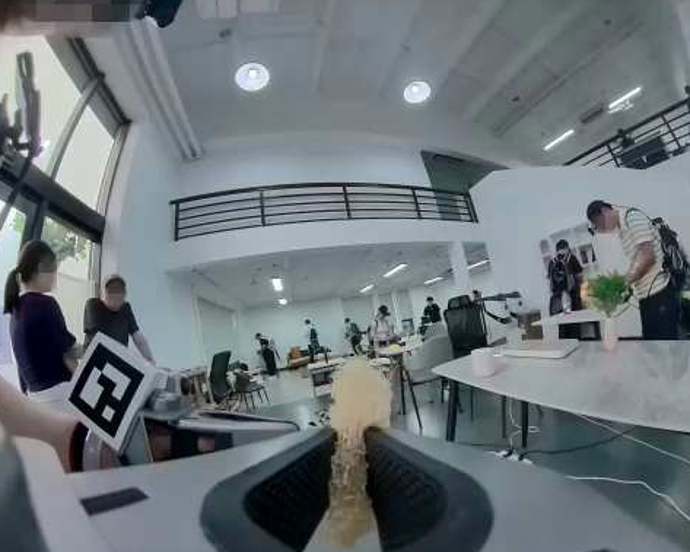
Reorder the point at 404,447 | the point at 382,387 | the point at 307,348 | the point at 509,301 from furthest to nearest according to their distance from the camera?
the point at 307,348 > the point at 509,301 > the point at 382,387 > the point at 404,447

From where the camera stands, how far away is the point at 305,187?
377.4 cm

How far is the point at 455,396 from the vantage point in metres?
0.838

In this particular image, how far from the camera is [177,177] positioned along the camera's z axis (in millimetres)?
3399

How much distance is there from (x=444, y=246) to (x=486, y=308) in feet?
5.403

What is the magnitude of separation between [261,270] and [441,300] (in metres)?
4.306

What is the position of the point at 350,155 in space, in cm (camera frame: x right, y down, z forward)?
(10.0, -236.0, 418.5)

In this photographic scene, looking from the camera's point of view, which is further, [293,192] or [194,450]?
[293,192]

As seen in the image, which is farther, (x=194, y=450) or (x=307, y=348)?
(x=307, y=348)

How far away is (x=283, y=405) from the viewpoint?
9.176 feet

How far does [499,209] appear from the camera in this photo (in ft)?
12.415

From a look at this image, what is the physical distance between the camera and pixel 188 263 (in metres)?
2.944

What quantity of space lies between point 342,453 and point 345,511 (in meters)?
0.036

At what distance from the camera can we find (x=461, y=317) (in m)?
2.681

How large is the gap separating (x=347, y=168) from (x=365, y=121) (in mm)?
1010

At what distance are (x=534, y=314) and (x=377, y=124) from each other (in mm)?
4443

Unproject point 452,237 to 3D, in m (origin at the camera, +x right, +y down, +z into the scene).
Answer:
(2.116, -0.817, 4.150)

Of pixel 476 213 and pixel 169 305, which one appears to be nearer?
pixel 169 305

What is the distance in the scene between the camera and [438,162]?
491.7 centimetres

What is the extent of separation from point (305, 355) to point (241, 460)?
234.15 inches

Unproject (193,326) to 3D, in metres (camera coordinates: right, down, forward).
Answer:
(-2.679, 0.790, 3.398)

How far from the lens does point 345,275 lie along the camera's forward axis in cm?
528.3

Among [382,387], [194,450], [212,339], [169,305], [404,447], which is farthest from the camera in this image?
[212,339]
